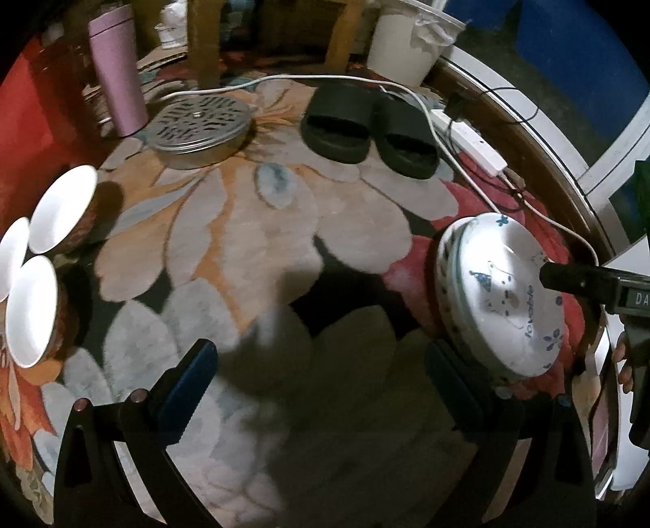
Q1. What's the depth of the perforated metal lid located at column 198, row 122 in this frame? Report lengths in cm. Leave out the unit.
A1. 24.0

Q2. What's the depth of the spot at pixel column 396, row 463 in this frame? Report lengths in cm. Leave out the unit.
A2. 16.6

Q3. What's the depth of the spot at pixel column 141, row 180 in this frame? Report lengths in cm. Leave out the unit.
A3. 23.2

Q4. What's the depth of the spot at pixel column 441, row 415 in this frame? Report lengths in cm. Leave out the unit.
A4. 19.2

Q5. What's the depth of the spot at pixel column 508, row 227 in this frame? Report lengths in cm. Leave out the unit.
A5. 24.2

